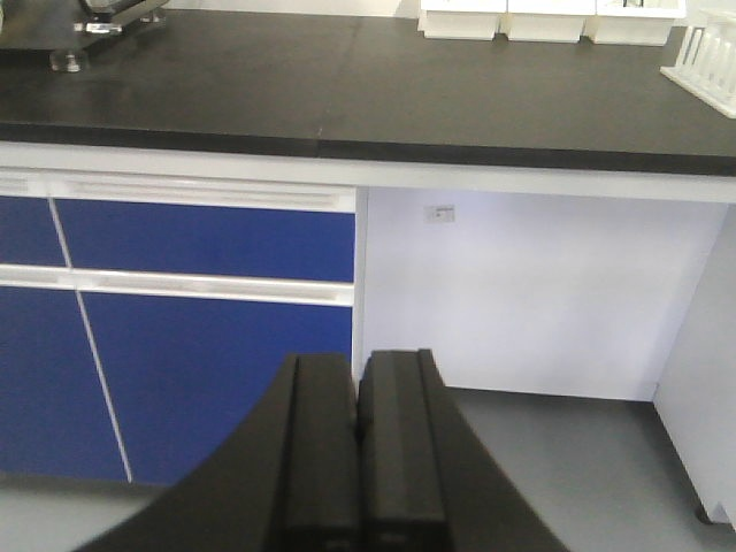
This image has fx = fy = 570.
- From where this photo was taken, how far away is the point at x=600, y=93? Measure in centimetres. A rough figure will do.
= 83
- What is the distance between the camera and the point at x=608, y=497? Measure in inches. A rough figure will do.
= 42
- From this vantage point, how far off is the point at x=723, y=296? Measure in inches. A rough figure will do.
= 39
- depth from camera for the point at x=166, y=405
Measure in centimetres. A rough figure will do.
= 91
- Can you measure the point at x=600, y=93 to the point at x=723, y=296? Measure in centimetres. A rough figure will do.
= 45
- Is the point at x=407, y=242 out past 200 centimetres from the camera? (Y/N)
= N
